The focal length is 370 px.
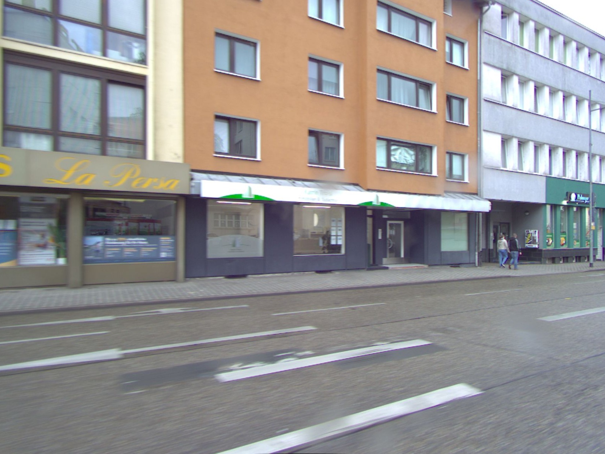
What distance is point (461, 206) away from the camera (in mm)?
17290

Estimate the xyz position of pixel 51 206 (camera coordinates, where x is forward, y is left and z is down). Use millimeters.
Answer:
(10876, 7294, -568)

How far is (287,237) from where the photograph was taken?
45.8ft

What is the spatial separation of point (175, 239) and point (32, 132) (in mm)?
4744

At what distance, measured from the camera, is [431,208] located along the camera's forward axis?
17826mm

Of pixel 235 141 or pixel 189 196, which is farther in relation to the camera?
pixel 235 141

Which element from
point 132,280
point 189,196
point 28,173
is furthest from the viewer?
point 189,196

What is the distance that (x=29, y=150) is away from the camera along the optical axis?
9.45m

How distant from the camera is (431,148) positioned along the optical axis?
1710 centimetres

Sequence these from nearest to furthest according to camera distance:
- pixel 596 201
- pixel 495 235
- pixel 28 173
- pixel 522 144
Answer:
pixel 28 173 < pixel 522 144 < pixel 495 235 < pixel 596 201

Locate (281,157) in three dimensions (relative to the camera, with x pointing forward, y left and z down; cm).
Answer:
(1376, 79, -247)

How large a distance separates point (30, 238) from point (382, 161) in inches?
497

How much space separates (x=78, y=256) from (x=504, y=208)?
23303 mm

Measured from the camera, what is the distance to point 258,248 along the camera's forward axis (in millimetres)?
13657

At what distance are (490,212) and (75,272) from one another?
2168cm

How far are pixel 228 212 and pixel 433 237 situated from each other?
9.96 metres

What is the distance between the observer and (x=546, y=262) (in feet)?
69.9

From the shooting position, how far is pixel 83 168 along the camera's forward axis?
10006mm

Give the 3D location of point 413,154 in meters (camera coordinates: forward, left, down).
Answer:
(16.68, -4.95, -3.11)

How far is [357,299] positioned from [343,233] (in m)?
6.41

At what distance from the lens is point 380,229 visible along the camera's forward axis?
1764 centimetres

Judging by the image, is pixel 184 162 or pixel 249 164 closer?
pixel 184 162

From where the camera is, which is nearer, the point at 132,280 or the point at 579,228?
the point at 132,280
